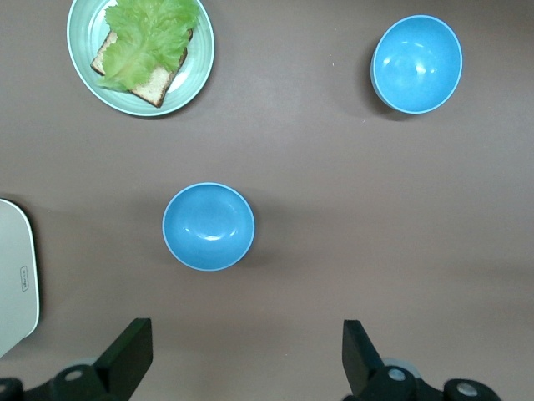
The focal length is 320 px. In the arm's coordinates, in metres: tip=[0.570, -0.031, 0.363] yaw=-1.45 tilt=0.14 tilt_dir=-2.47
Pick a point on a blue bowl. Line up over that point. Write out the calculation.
Blue bowl: at (209, 219)
Going straight down, the gripper lands at: (245, 201)
Offset right in the image ≈ -0.061 m
Offset up in the image ≈ -0.036 m
Image right, in the arm's axes = (cos(yaw), sin(yaw)) = (cos(-1.45), sin(-1.45)) = (0.121, -0.993)
Image up, in the arm's axes = (-sin(yaw), cos(yaw)) = (0.993, 0.121)
Move = offset right · image right + offset up · image up = -0.061 · (0.121, -0.993) + (-0.036) · (0.993, 0.121) = (-0.043, 0.056) m
Target = tip + move = (0.570, -0.031) + (-0.043, 0.056) = (0.527, 0.025) m
Length of the move = √((-0.043)² + 0.056²) = 0.071 m
Lined up to begin with (within 0.02 m)? 0.071 ≥ 0.02, so no
